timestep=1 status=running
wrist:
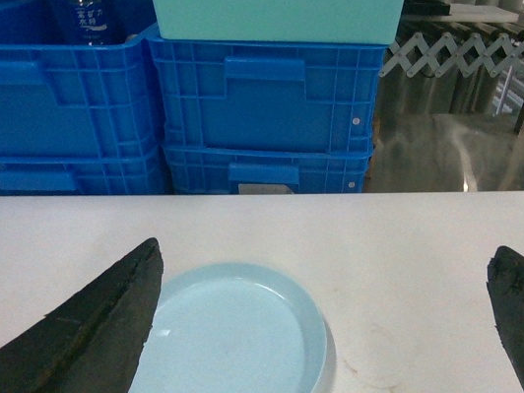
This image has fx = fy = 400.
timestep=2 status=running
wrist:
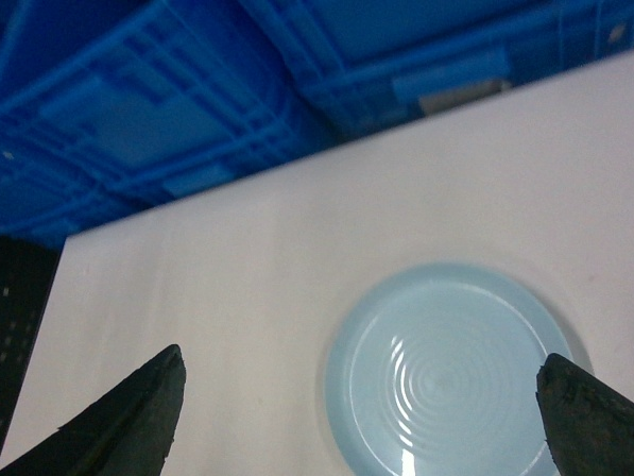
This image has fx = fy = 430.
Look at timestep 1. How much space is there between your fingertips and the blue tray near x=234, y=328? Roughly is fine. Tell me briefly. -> I estimate 31cm.
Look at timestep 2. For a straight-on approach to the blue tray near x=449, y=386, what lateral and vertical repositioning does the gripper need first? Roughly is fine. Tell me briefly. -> Approximately 8cm right and 17cm down.
